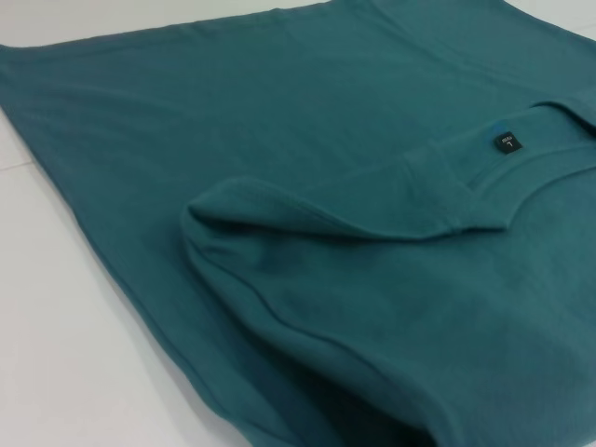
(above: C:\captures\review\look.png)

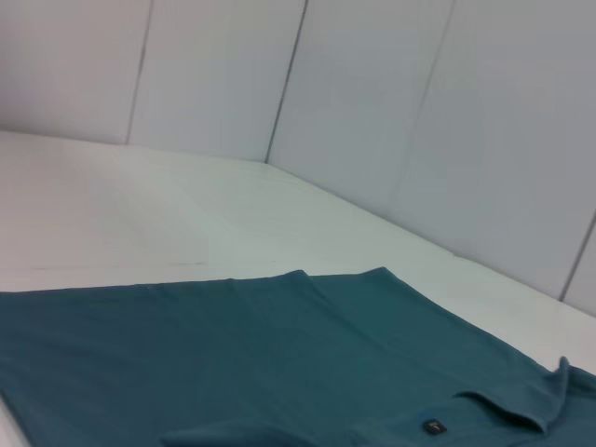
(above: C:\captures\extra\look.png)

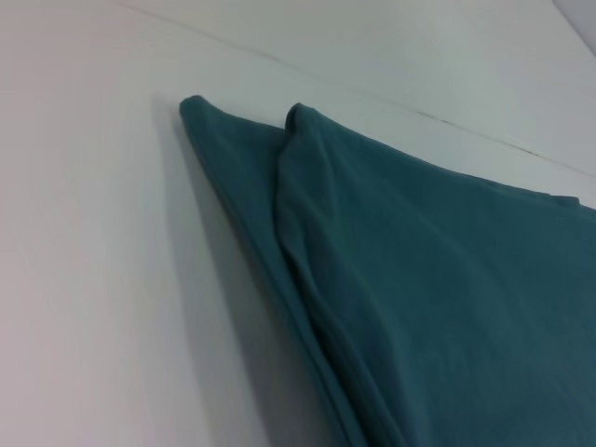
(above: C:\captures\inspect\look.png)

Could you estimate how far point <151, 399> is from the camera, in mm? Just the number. 197
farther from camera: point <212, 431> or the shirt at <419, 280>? shirt at <419, 280>
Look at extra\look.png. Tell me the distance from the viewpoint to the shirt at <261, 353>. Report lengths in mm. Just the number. 483
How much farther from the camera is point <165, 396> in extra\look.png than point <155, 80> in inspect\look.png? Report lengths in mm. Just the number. 84
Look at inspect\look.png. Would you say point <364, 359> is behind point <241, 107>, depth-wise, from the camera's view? No
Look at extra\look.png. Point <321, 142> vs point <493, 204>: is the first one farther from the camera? Yes
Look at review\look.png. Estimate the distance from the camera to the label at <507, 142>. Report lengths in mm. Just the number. 390
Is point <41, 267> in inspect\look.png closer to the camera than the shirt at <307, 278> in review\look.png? Yes
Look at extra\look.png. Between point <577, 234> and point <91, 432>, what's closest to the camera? point <91, 432>
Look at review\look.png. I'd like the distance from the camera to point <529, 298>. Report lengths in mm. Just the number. 278
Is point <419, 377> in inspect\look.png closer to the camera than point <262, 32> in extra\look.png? Yes
